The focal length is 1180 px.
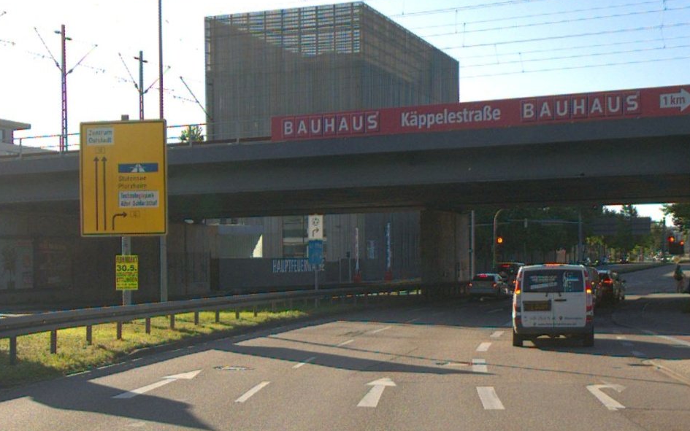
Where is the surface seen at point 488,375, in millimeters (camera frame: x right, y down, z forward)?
(2533, 2701, 20869)

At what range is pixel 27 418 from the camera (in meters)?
13.3

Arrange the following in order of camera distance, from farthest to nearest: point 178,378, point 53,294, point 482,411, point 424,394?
point 53,294
point 178,378
point 424,394
point 482,411

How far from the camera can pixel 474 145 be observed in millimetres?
46192

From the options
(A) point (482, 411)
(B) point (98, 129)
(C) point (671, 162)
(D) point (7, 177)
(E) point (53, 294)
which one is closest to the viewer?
(A) point (482, 411)

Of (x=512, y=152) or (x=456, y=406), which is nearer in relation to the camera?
(x=456, y=406)

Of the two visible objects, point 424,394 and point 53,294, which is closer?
point 424,394

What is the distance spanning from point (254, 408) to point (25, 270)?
50362 mm

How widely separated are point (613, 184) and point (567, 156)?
2665 millimetres

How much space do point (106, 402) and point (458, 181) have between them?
34.7 metres

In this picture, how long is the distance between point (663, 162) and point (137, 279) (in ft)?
129

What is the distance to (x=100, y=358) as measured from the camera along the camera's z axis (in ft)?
69.7

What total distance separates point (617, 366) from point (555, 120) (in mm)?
22433

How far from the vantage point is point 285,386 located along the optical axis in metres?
18.1

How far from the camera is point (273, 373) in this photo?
20296 millimetres

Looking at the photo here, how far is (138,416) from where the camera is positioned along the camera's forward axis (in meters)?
13.7

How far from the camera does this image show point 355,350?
2765 cm

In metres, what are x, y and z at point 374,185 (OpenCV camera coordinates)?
(1.27, -1.20, 50.47)

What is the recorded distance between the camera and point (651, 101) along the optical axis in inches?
1708

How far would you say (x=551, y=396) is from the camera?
1699 centimetres

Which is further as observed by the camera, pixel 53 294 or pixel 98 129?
pixel 53 294

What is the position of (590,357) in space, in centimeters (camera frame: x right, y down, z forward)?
(542, 301, 2613)

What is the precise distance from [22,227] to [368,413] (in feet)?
167
